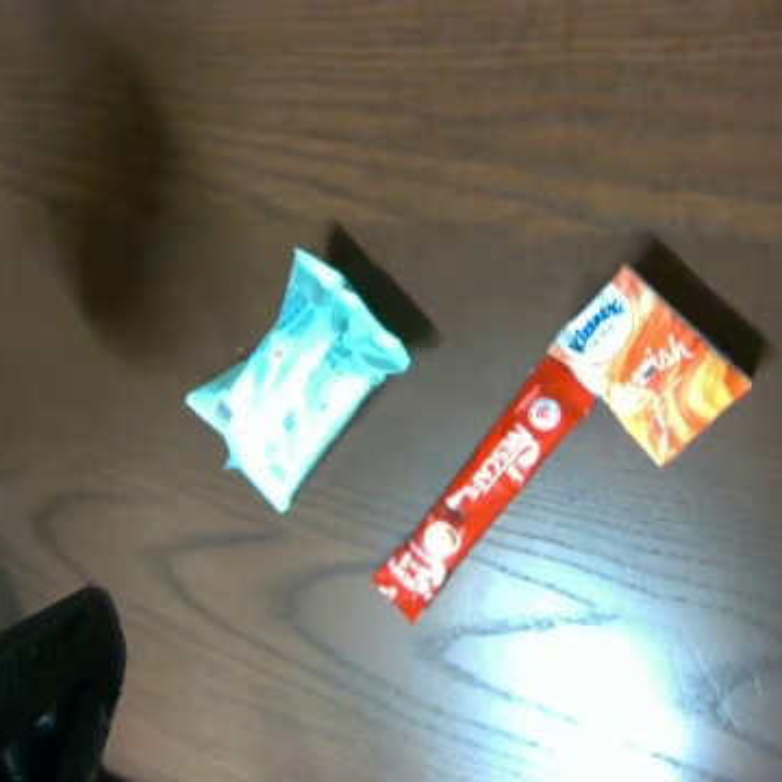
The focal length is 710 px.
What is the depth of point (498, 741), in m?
0.368
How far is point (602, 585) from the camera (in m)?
0.342
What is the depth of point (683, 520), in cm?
32.5
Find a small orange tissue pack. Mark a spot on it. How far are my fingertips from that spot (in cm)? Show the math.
Where the fingertips would meet: at (465, 647), depth ≈ 9.5 cm
Small orange tissue pack: at (639, 357), depth ≈ 29.4 cm
Ahead = object depth - fingertip depth = 29.4 - 9.5 = 19.9 cm
Right of the fingertips ≈ 7.2 cm
Down from the fingertips ≈ -4.8 cm
Straight-line distance = sqrt(ahead^2 + right^2 + down^2) = sqrt(19.9^2 + 7.2^2 + (-4.8)^2) = 21.7 cm
